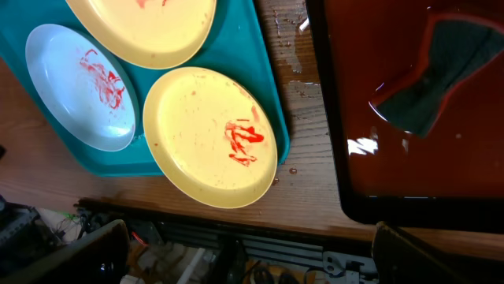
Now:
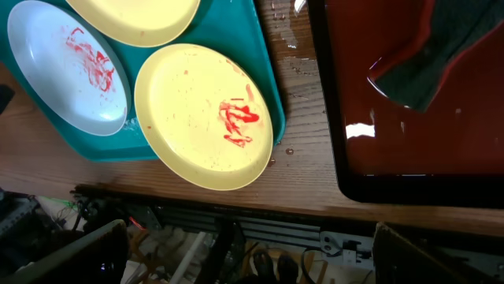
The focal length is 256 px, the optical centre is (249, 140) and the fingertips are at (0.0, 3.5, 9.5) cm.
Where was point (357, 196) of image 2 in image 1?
[359, 217]
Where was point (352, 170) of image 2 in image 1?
[354, 190]
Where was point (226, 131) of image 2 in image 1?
[231, 150]
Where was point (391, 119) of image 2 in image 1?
[393, 142]
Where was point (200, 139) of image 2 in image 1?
[205, 157]
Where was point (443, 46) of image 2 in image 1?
[442, 76]
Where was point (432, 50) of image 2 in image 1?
[431, 80]
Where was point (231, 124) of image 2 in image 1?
[237, 143]
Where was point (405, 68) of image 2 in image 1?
[405, 95]
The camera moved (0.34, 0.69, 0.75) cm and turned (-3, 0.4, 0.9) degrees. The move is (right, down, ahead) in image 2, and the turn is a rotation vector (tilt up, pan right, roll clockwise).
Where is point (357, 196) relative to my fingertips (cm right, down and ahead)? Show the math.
In image 1: (359, 217)
Lens distortion: small
With the camera's turn undone = (359, 217) rotated by (3, -0.4, -0.9) degrees = (356, 201)
Parallax in y = 201 - 196 = 5 px, too small to triangulate
Estimated depth: about 28.1 cm
Right of the camera = (x - centre x) * depth / focal length = (357 - 249) * 28.1 / 256 = 11.9 cm
Down from the camera = (y - centre y) * depth / focal length = (196 - 140) * 28.1 / 256 = 6.1 cm
From the fingertips = (right, down, depth) - fingertips = (11.9, 6.1, 28.1) - (0.0, 3.5, 9.5) = (11.9, 2.6, 18.6) cm
Would closing now pinch that exact spot? no
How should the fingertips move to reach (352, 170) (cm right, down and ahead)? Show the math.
In image 1: (354, 190)
Lens distortion: small
With the camera's turn undone = (354, 190) rotated by (3, -0.4, -0.9) degrees = (352, 174)
Parallax in y = 174 - 170 = 4 px, too small to triangulate
Estimated depth: about 29.2 cm
Right of the camera = (x - centre x) * depth / focal length = (352 - 249) * 29.2 / 256 = 11.7 cm
Down from the camera = (y - centre y) * depth / focal length = (170 - 140) * 29.2 / 256 = 3.4 cm
From the fingertips = (right, down, depth) - fingertips = (11.7, 3.4, 29.2) - (0.0, 3.5, 9.5) = (11.7, -0.1, 19.7) cm
Would closing now pinch that exact spot? no
